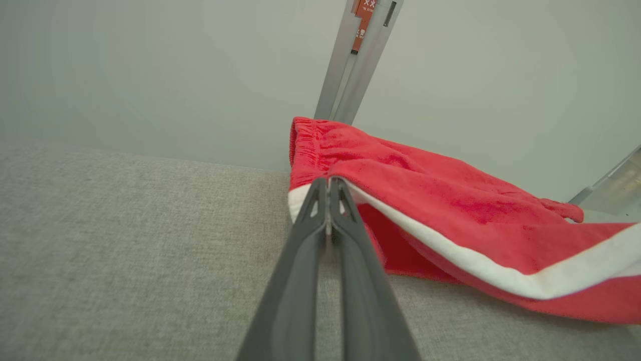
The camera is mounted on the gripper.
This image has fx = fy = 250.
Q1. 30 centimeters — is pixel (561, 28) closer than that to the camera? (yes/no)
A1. no

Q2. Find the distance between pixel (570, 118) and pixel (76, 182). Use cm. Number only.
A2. 82

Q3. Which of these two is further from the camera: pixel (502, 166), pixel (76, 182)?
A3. pixel (502, 166)

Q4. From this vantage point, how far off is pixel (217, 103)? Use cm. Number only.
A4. 43

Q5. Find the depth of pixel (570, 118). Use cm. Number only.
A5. 53

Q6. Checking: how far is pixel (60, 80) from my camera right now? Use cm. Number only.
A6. 37

